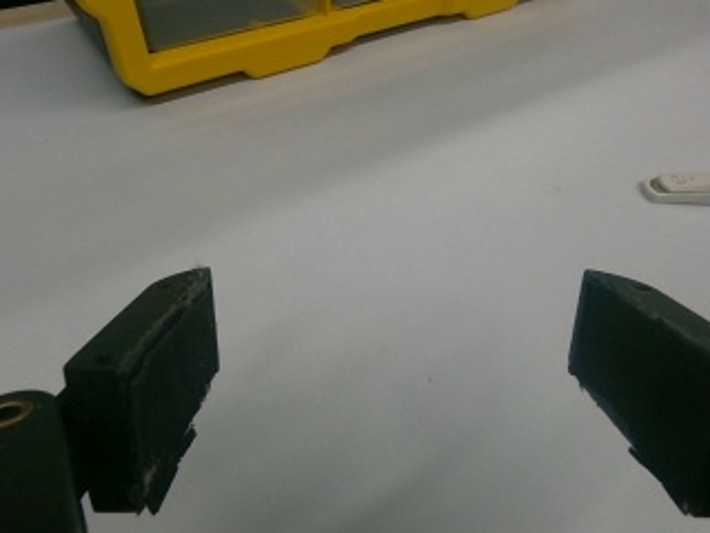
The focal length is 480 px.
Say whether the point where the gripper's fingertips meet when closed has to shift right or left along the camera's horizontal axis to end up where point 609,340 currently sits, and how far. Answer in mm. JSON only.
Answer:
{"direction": "right", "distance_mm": 36}

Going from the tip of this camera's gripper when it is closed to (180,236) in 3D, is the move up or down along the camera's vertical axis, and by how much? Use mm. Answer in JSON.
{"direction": "up", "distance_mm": 20}

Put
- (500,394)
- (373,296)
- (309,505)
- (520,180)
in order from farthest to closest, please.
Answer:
(520,180), (373,296), (500,394), (309,505)

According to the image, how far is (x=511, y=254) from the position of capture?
0.720ft

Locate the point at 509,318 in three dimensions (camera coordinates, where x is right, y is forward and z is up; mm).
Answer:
(63, 196, -21)

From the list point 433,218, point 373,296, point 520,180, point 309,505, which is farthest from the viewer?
point 520,180

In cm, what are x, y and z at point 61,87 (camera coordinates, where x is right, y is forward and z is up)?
(-18.1, 29.2, 11.0)

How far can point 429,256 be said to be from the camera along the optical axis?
0.710 ft

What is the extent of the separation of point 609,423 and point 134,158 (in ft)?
0.817

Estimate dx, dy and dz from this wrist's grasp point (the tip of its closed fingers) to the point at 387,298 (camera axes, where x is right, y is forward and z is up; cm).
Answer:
(0.4, 8.7, -0.7)

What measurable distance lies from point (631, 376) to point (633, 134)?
257 millimetres

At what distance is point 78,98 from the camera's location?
285 millimetres

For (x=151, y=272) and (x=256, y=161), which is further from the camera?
(x=256, y=161)

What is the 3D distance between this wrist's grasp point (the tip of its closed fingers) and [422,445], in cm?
7.3

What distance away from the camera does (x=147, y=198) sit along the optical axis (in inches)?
9.15

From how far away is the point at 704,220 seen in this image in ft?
0.790

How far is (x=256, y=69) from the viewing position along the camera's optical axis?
0.303m

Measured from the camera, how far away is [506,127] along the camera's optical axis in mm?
286

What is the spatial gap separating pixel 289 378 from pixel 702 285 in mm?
185

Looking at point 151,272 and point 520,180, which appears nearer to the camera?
point 151,272

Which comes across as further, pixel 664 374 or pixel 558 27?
pixel 558 27

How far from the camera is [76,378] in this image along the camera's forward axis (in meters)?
0.064

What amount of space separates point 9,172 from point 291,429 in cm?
20.0

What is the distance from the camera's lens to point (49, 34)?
334mm

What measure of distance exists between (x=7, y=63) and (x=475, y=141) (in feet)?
0.992

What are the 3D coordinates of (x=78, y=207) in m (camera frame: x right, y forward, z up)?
(-0.131, 0.226, 0.028)

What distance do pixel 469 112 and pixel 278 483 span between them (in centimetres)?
23.7
